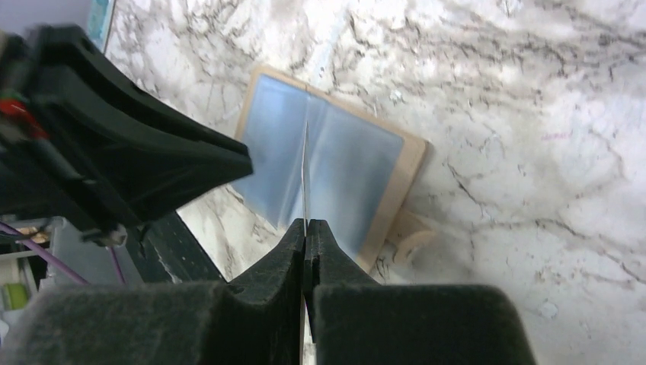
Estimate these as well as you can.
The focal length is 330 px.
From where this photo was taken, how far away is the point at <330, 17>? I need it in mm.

Roughly 220 mm from the viewpoint.

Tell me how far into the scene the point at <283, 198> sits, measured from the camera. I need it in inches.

Depth: 9.7 in.

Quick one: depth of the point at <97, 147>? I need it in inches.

The point at <97, 147> sits about 6.4 in away.

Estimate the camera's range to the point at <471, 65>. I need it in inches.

Roughly 6.4 in.

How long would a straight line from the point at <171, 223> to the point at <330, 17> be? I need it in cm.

Somewhere around 28.4 cm.

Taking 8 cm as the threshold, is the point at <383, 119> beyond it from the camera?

Yes

